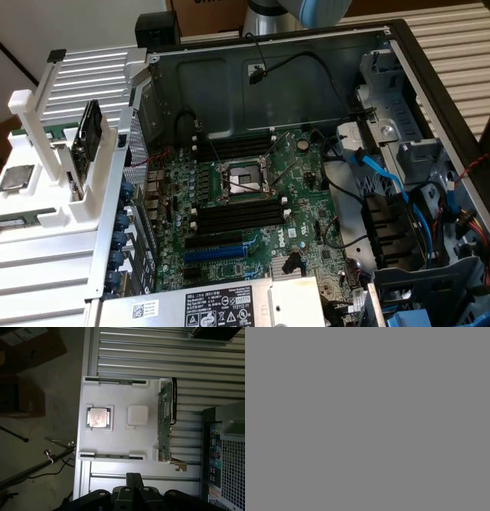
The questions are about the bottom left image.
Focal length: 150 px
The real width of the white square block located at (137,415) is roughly 2.8 cm.
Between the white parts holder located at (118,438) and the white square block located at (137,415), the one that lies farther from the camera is the white parts holder.
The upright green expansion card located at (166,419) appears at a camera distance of 28.9 cm.
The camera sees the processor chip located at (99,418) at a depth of 33.4 cm.
